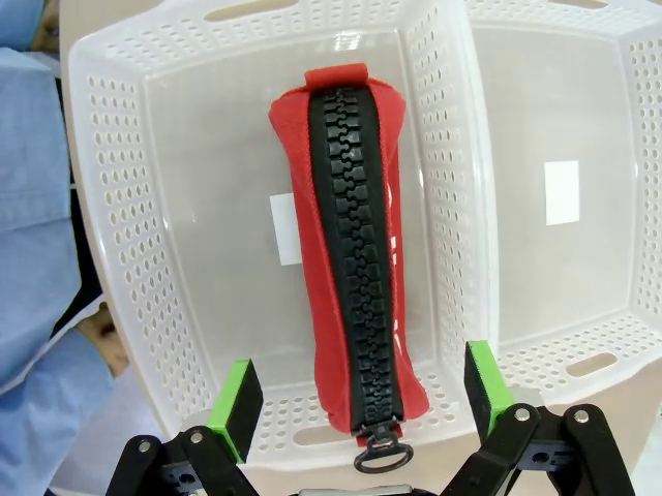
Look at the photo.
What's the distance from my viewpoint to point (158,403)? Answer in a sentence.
The camera is 20.8 cm from point (158,403).

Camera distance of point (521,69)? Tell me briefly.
Roughly 23.2 cm.

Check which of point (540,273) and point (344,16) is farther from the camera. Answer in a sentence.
It would be point (540,273).

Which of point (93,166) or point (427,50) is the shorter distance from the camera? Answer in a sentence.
It looks like point (93,166) is nearer.

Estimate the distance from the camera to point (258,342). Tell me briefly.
Roughly 27.6 cm from the viewpoint.

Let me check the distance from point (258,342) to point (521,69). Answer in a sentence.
They're about 28.8 cm apart.

